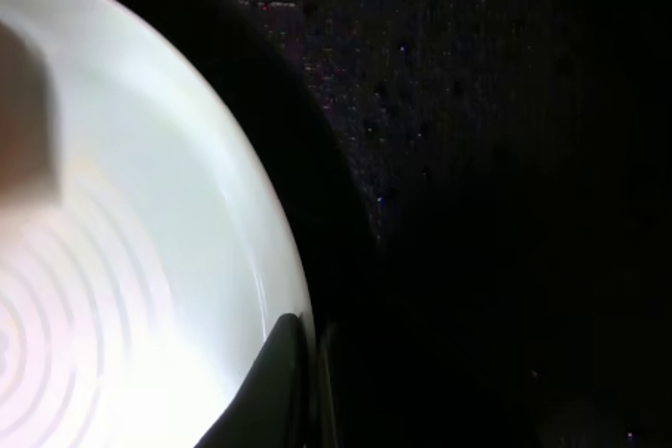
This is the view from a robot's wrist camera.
Question: Give the lateral move that would center the gripper on the plate at (113, 292).
A: 4.7 centimeters left B: 4.7 centimeters right
Answer: A

Question: if the hand moves 0.91 centimeters straight ahead, does it still fall short of the plate at (113, 292)
A: Yes B: No
Answer: A

